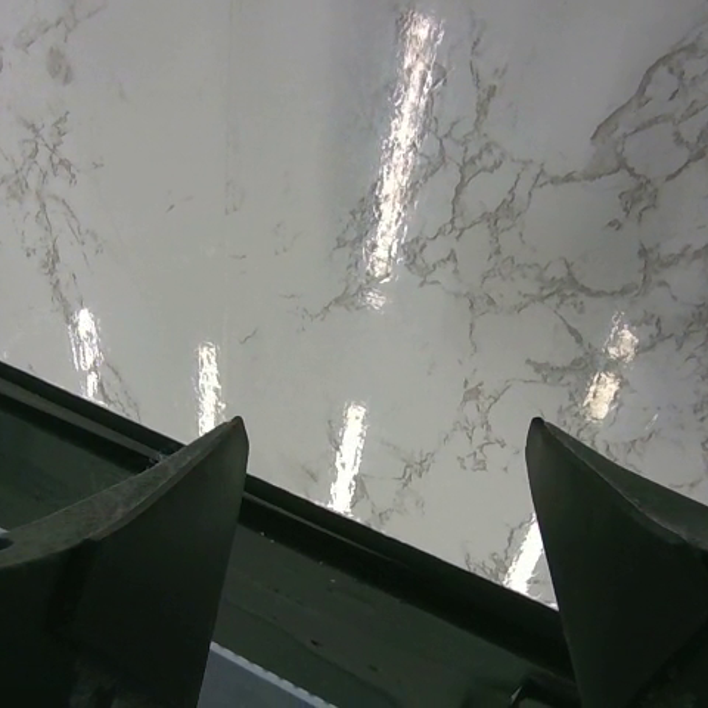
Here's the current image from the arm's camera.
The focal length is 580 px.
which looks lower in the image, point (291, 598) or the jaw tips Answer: In the image, point (291, 598) appears lower than the jaw tips.
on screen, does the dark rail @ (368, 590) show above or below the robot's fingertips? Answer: In the photo, the dark rail @ (368, 590) is below the robot's fingertips.
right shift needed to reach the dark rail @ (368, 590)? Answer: nope
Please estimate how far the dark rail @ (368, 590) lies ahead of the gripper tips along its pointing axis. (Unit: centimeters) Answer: That'd be 1.9 cm.
